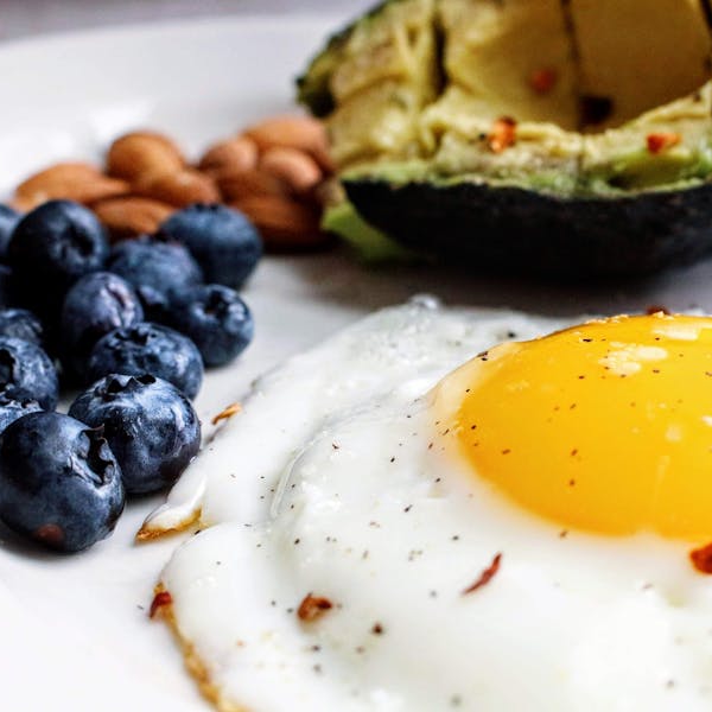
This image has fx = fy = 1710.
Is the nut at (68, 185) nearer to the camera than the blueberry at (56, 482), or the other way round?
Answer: the blueberry
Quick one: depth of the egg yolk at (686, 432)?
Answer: 6.6 inches
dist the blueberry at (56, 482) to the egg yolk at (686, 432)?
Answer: 2.5 inches
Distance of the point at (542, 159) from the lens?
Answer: 8.5 inches
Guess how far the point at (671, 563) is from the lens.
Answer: 6.4 inches
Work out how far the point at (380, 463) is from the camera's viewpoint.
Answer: 7.1 inches
